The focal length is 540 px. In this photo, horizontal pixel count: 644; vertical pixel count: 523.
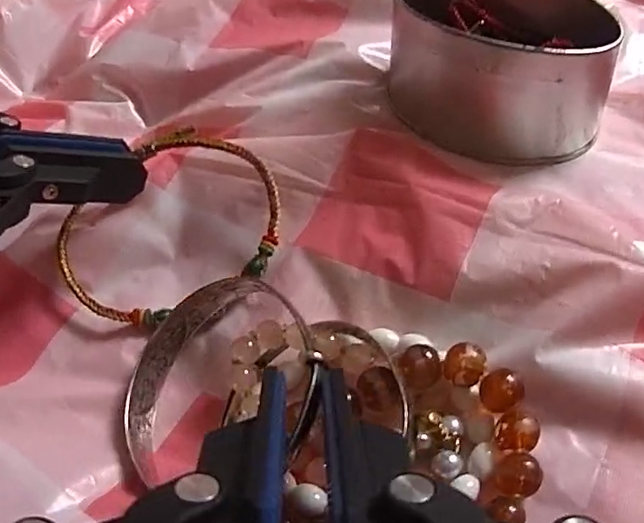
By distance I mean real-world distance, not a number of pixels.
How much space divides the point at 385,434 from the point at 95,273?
122 mm

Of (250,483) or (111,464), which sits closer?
(250,483)

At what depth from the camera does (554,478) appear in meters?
0.118

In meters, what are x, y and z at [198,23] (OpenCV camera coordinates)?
(-0.066, -0.129, 0.265)

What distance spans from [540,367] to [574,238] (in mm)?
42

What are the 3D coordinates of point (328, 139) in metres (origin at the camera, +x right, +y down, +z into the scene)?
(0.002, -0.044, 0.192)

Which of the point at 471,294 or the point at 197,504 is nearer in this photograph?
the point at 197,504

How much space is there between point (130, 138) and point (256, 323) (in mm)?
137

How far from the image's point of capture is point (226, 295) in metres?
0.166

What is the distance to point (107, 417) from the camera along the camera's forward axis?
147mm

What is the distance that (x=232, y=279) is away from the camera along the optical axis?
0.168 metres

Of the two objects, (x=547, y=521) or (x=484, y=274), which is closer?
(x=547, y=521)

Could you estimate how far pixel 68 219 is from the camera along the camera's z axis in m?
0.183

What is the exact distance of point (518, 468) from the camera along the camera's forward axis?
11.7 cm

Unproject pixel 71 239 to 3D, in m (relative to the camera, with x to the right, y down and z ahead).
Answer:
(-0.091, -0.008, 0.181)

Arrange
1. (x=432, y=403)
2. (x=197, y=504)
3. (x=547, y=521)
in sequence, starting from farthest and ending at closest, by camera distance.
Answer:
(x=432, y=403)
(x=547, y=521)
(x=197, y=504)

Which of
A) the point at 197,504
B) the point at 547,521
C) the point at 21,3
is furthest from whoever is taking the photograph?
the point at 21,3

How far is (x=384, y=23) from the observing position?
0.264 metres

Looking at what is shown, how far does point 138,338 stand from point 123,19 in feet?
0.747

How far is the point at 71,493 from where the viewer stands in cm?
12.7

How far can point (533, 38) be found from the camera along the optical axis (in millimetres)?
223

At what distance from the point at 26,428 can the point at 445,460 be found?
0.122 metres

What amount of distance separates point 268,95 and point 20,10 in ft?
0.626
